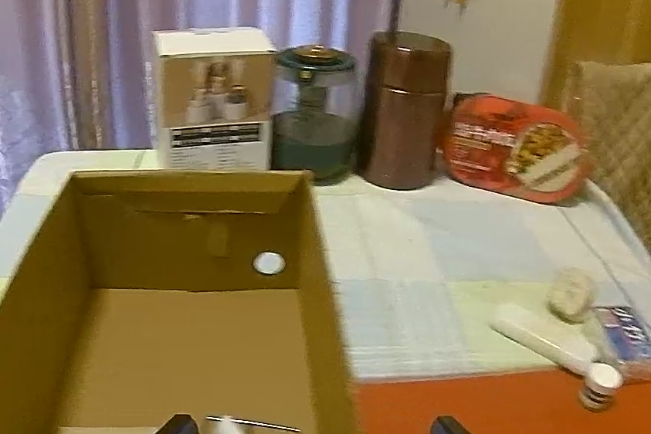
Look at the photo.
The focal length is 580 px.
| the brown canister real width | 10.5 cm. |
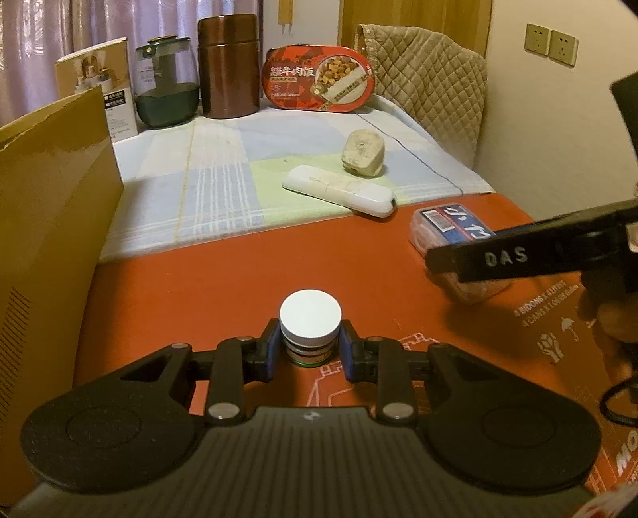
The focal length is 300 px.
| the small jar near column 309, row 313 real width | 2.7 cm. |
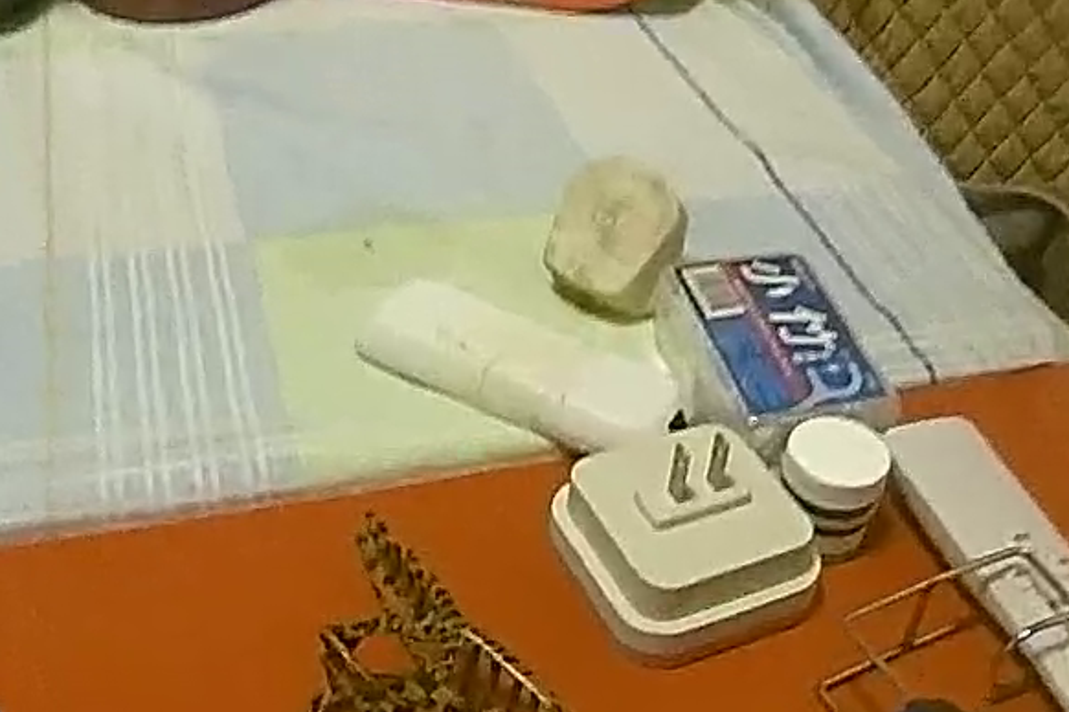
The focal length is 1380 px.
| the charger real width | 6.4 cm. |
